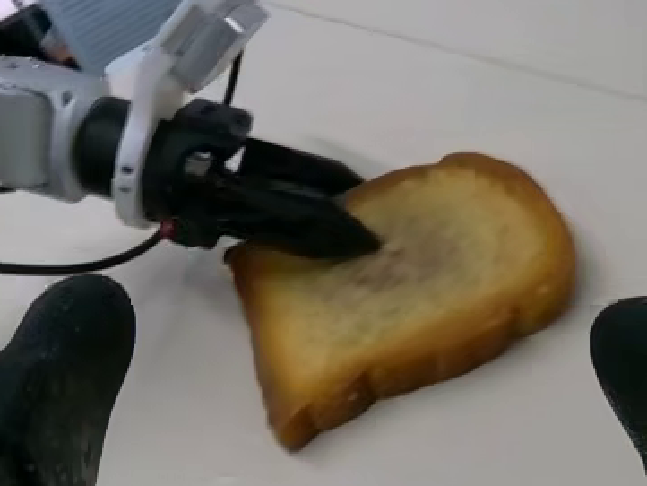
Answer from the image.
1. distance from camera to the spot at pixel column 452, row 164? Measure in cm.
Somewhere near 34.5 cm.
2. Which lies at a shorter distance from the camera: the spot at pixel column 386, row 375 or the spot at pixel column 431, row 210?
Closer: the spot at pixel column 386, row 375
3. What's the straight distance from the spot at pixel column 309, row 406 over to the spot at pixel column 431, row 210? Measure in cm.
roughly 11.2 cm
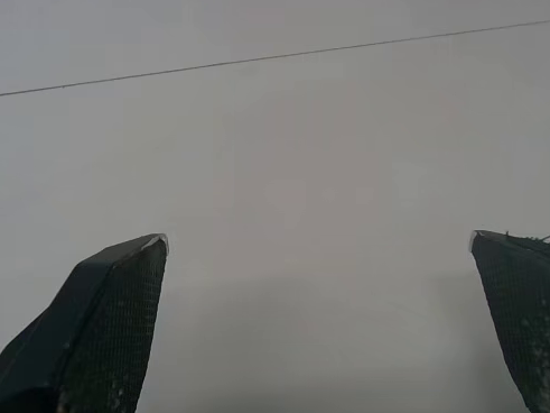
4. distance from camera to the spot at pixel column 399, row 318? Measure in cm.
Somewhere near 10.1 cm.
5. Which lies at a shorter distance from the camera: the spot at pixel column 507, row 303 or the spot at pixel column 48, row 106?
Closer: the spot at pixel column 507, row 303
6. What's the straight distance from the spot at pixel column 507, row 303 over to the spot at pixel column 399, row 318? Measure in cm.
roughly 2.5 cm
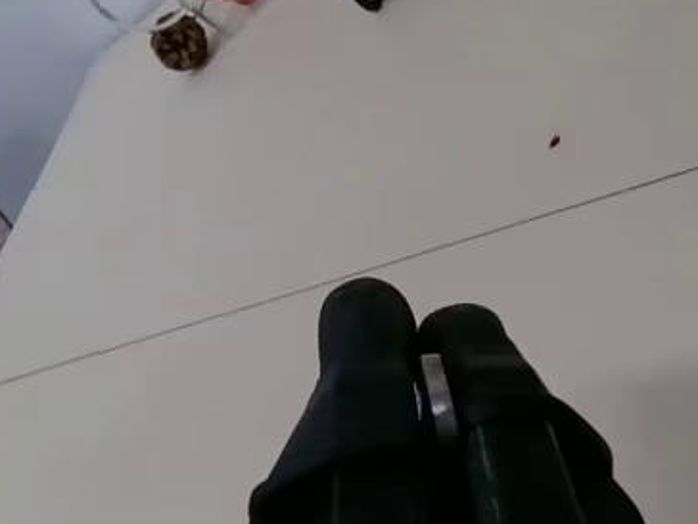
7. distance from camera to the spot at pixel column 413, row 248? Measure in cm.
Somewhere near 23.3 cm.
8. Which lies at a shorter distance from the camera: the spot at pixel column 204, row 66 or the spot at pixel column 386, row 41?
Closer: the spot at pixel column 386, row 41
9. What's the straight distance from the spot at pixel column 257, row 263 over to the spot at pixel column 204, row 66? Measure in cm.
roughly 24.9 cm
